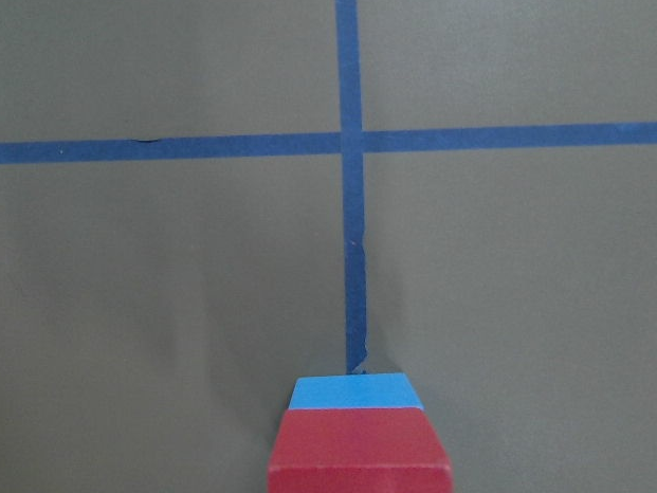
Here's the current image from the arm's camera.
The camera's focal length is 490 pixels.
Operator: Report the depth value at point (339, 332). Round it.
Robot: 0.23m
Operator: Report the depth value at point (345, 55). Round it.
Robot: 0.23m
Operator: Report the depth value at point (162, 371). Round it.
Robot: 0.23m
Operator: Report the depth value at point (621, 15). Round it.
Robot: 0.23m
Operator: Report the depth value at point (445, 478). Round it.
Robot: 0.13m
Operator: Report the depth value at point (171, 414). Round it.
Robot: 0.23m
